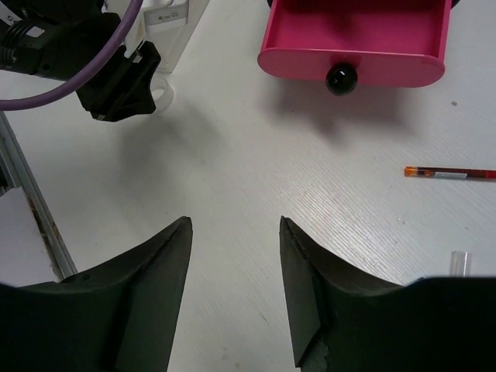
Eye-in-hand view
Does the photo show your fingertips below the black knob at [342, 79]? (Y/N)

Y.

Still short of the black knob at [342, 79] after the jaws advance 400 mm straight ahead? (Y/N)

N.

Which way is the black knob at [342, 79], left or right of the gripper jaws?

Right.

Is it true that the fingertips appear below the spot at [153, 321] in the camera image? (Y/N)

N.

